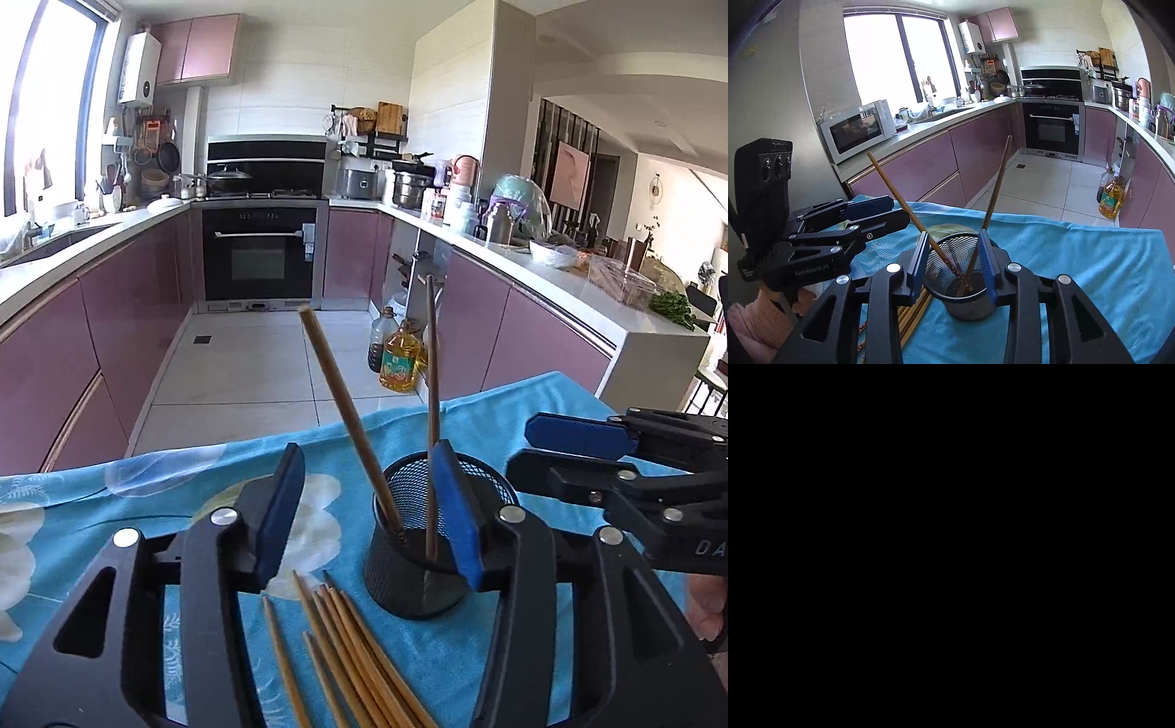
Pixel <816, 134> and the microwave at <857, 131> sit about 38 cm from each other.
The distance between the lens and the microwave at <857, 131> is 80 cm.
The camera's distance to pixel <1054, 181> is greater than its distance to pixel <816, 134> by 115 cm.
The camera depth at pixel <850, 247> is 10 cm.
Of pixel <822, 95> and pixel <962, 81>, the more distant from the viewpoint is pixel <962, 81>.
In camera coordinates, pixel <975, 97> has a depth of 198 cm.
Looking through the camera, pixel <901, 95> is about 147 cm away.
